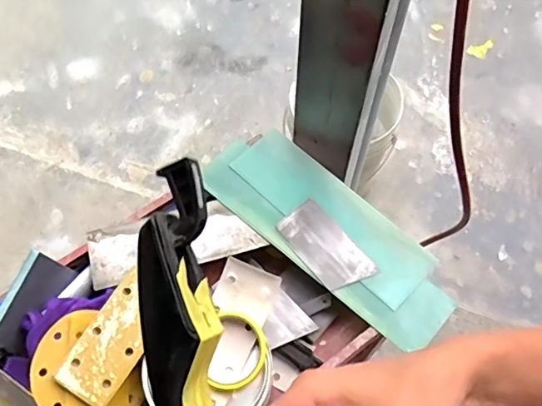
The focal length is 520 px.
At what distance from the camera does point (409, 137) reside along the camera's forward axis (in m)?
1.74

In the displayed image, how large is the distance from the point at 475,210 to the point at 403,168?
0.25 m

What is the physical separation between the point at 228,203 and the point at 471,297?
3.302ft

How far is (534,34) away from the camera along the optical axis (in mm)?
2001

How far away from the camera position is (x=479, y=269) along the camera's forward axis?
1525 mm

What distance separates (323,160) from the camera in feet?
2.73

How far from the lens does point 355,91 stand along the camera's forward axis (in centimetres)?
67.7

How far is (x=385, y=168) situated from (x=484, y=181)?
31.4 centimetres

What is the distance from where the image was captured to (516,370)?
0.29 metres

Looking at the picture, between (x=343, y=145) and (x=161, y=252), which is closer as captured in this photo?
(x=161, y=252)

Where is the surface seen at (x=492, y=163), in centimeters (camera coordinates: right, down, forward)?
(71.5, -12.8, 170.1)

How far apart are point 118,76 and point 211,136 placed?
1.402 ft

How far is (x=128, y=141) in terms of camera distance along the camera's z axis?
172.0cm

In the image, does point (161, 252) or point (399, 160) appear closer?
point (161, 252)

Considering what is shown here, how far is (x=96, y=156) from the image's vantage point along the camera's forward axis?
1684mm

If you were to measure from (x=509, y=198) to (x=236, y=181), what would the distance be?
1167 millimetres

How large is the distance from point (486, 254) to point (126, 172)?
1130mm

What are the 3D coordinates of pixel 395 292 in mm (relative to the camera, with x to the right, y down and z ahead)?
(164, 118, 692)

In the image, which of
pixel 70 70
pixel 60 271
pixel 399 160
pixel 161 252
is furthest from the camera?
pixel 70 70

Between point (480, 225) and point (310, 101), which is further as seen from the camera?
point (480, 225)

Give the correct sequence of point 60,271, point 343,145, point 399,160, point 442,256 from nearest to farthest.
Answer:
point 60,271 → point 343,145 → point 442,256 → point 399,160

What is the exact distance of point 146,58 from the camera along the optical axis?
6.216ft

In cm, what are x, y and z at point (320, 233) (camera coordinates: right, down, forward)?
(7.0, 4.3, 73.0)
